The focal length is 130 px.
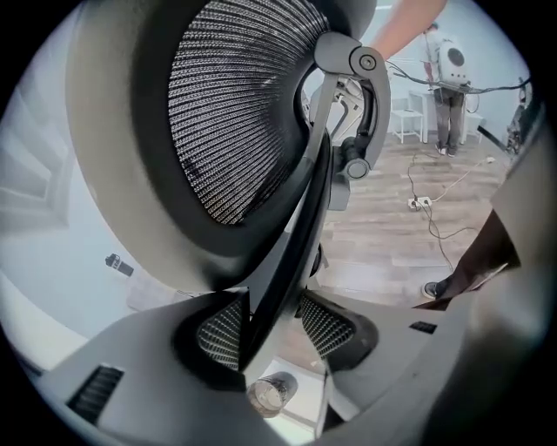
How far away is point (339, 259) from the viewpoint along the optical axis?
3.256 ft

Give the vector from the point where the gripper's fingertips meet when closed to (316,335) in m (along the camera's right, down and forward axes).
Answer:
(0.021, 0.035, -0.028)

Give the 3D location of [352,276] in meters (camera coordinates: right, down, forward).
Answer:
(0.553, 0.402, 0.868)

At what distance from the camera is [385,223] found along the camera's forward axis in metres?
0.94

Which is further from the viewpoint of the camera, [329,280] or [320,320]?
[329,280]

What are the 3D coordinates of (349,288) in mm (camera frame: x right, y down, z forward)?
(512, 479, 830)

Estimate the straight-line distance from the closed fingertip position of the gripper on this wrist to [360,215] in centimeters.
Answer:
125.1

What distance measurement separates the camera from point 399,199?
3.214ft

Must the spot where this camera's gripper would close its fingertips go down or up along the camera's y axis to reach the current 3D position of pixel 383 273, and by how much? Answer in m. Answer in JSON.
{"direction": "down", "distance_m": 0.307}

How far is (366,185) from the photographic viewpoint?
4.113 feet

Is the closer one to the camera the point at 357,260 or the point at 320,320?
the point at 320,320

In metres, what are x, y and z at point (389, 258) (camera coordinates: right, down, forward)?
(0.822, 0.263, 0.790)

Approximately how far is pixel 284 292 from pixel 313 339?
0.05 metres

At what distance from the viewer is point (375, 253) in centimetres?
86.9

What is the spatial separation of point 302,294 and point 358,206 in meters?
1.33

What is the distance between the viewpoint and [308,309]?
92 millimetres

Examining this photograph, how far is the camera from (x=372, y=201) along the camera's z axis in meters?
1.11

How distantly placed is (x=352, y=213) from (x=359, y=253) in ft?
1.33

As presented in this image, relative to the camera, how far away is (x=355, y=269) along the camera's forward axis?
2.900 ft

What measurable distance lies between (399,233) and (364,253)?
338 millimetres

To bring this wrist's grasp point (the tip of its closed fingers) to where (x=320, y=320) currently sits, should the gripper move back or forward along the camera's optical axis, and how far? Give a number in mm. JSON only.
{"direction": "back", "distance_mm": 32}

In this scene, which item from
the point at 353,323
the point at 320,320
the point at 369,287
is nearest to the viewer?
the point at 353,323

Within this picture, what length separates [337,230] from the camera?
114.4 cm

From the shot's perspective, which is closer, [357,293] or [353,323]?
[353,323]

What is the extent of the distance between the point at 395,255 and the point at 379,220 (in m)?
0.34

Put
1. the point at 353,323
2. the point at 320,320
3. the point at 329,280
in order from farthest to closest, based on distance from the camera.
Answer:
the point at 329,280
the point at 320,320
the point at 353,323

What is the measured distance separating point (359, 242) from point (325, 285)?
446 mm
